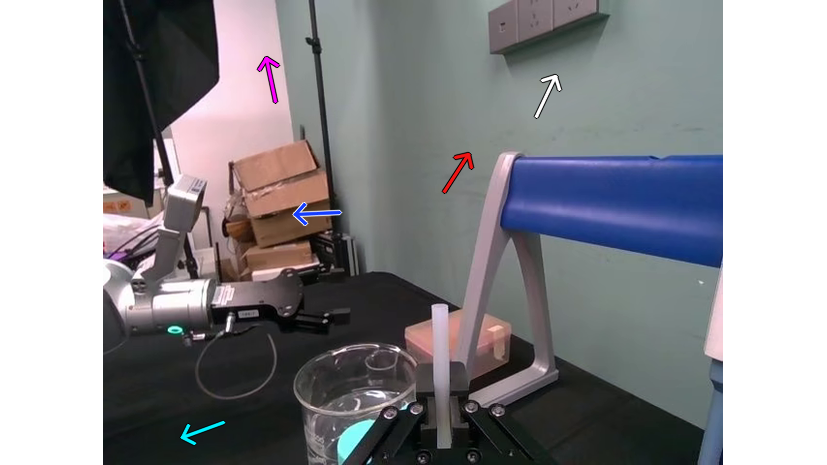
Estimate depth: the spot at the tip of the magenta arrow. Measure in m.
2.382 m
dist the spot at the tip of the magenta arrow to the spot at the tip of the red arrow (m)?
1.969 m
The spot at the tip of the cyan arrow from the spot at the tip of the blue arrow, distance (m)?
1.491 m
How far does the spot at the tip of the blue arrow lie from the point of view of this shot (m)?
1.814 m
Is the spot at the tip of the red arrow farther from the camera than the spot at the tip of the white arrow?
yep
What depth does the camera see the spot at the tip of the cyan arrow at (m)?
0.397 m
